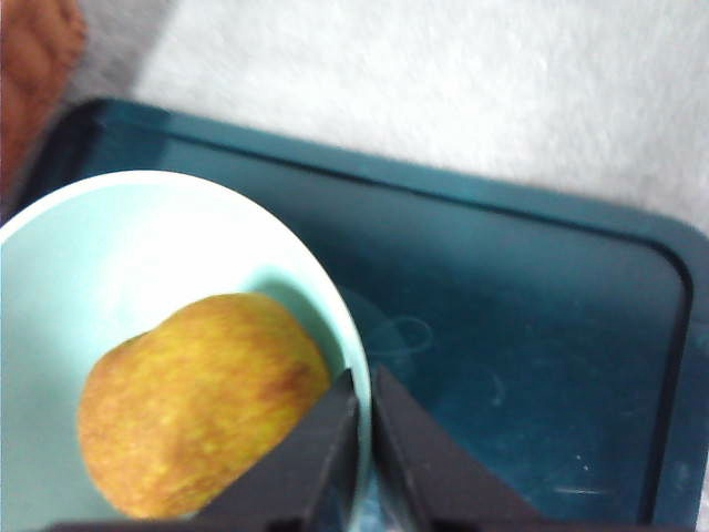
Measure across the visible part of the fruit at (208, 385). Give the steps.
Actual size ≈ 6.6 cm
Endpoints: (93, 478), (293, 318)
Size in pixels = √((293 - 93)² + (478 - 318)²) = 256 px
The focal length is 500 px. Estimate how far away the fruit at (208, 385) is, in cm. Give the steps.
Depth = focal length × actual size / size in pixels = 500 × 6.6 / 256 = 12.9 cm
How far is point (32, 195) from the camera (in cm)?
21.2
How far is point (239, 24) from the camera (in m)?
0.221
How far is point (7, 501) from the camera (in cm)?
13.2
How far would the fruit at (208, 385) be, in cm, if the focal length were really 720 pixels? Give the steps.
Depth = focal length × actual size / size in pixels = 720 × 6.6 / 256 = 18.6 cm
